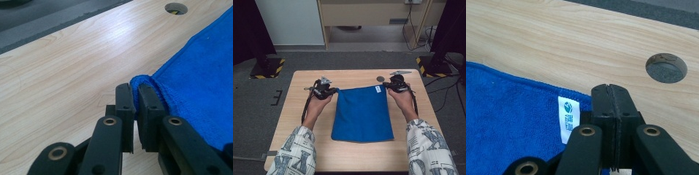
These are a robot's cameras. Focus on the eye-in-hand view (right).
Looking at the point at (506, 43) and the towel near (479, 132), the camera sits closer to the towel near (479, 132).
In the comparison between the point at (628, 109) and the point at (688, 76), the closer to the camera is the point at (628, 109).
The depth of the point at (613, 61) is 255 millimeters.
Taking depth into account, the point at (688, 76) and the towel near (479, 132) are 243 millimeters apart.
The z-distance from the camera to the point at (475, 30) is 344 millimeters.
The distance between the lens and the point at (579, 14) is 326 millimeters.
